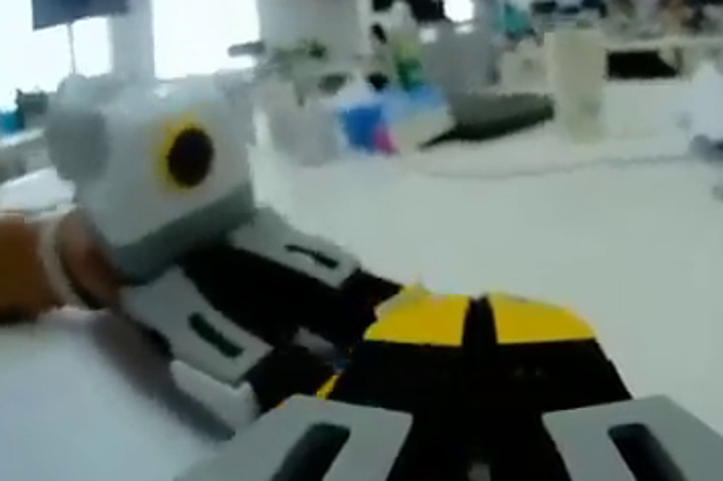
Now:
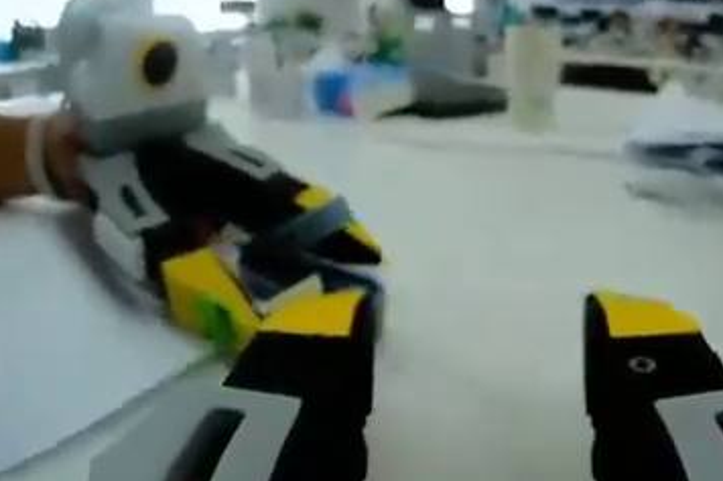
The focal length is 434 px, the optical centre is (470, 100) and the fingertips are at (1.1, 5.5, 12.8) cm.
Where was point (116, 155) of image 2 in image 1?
[162, 275]
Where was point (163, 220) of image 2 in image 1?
[264, 352]
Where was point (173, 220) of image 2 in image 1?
[276, 348]
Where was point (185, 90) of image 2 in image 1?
[226, 182]
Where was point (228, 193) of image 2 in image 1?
[296, 295]
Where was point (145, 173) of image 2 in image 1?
[203, 287]
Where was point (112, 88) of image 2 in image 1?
[135, 201]
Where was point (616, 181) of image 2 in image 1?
[699, 186]
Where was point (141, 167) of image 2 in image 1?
[196, 281]
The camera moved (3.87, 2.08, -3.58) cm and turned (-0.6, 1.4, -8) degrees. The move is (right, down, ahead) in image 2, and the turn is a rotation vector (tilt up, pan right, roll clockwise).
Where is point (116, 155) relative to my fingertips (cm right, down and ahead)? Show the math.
Match in image 1: (162, 275)
Lens distortion: too large to triangulate
Depth ≈ 15.4 cm
Right of the camera ≈ -16.9 cm
Down from the camera ≈ 2.6 cm
From the fingertips = (right, down, depth) - fingertips = (-16.9, 2.6, 15.4) - (1.1, 5.5, 12.8) = (-18.0, -2.9, 2.6) cm
Between the fingers? no
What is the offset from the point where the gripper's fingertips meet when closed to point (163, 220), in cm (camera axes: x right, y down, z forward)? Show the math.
Match in image 1: (264, 352)
Lens distortion: too large to triangulate
Depth ≈ 13.6 cm
Right of the camera ≈ -12.3 cm
Down from the camera ≈ 4.8 cm
From the fingertips = (right, down, depth) - fingertips = (-12.3, 4.8, 13.6) - (1.1, 5.5, 12.8) = (-13.4, -0.7, 0.8) cm
Between the fingers? no
